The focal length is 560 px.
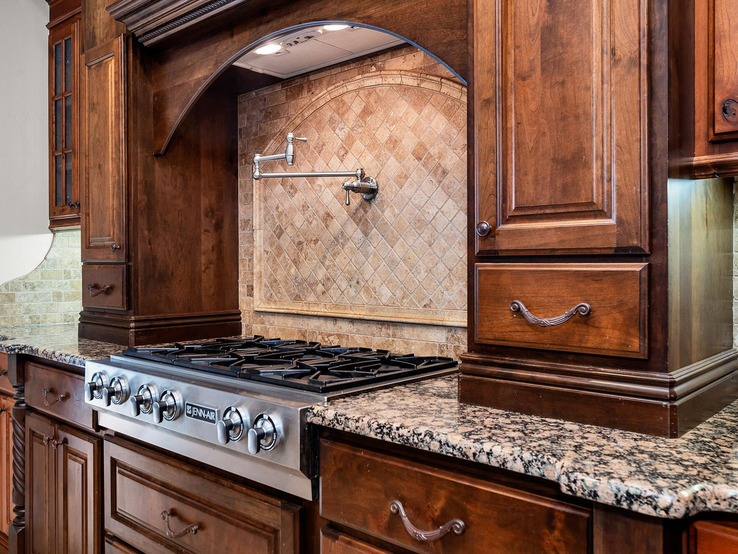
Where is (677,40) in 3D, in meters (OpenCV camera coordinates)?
(0.56, -0.43, 1.03)

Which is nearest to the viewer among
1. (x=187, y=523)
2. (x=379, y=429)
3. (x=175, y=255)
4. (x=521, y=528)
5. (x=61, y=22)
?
(x=521, y=528)

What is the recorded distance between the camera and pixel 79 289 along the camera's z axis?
326 cm

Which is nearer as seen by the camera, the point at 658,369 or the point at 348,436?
the point at 658,369

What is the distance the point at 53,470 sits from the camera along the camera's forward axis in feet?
7.23

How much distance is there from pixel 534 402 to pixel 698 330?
0.35m

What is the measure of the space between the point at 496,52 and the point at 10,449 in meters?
2.80

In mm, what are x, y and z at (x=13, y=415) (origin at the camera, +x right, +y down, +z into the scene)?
(-1526, 595, 2413)

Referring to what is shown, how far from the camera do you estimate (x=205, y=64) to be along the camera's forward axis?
217cm

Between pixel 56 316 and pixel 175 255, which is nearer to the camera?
pixel 175 255

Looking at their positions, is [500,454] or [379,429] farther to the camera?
[379,429]

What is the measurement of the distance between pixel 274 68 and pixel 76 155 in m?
1.30

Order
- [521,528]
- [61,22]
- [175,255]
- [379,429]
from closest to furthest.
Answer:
1. [521,528]
2. [379,429]
3. [175,255]
4. [61,22]

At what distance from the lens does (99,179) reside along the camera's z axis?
7.98 ft

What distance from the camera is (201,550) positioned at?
158 cm

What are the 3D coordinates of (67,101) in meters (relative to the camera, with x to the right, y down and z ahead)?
(-1.62, -0.94, 3.02)

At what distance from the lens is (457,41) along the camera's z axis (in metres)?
1.45

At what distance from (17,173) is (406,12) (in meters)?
2.53

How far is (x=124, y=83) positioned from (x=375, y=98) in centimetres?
107

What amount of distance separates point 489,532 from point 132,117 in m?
2.10

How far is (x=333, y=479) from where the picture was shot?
124cm

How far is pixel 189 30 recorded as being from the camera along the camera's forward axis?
213 cm

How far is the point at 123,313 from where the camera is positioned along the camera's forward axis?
7.71 feet
